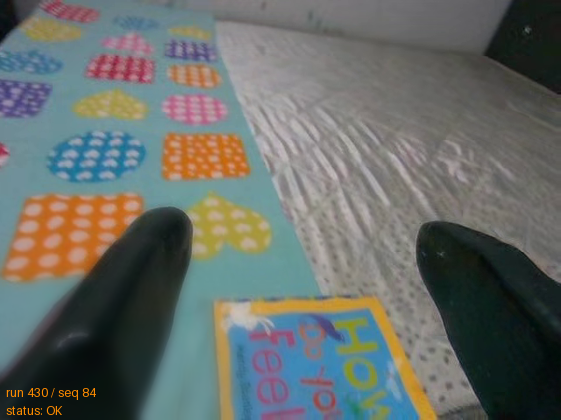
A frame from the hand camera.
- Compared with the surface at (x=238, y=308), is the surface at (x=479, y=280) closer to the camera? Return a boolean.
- true
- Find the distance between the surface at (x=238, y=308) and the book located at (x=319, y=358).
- 9.0 centimetres
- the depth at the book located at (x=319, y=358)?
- 32.9 centimetres
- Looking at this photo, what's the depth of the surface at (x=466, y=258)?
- 7.8 centimetres
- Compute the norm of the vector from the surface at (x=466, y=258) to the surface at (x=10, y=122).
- 67.8 centimetres
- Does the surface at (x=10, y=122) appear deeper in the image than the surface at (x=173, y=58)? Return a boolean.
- false
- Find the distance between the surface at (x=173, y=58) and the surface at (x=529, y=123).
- 99.4 centimetres
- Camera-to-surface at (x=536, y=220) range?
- 60.5 centimetres
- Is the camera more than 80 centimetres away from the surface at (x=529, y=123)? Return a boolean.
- true
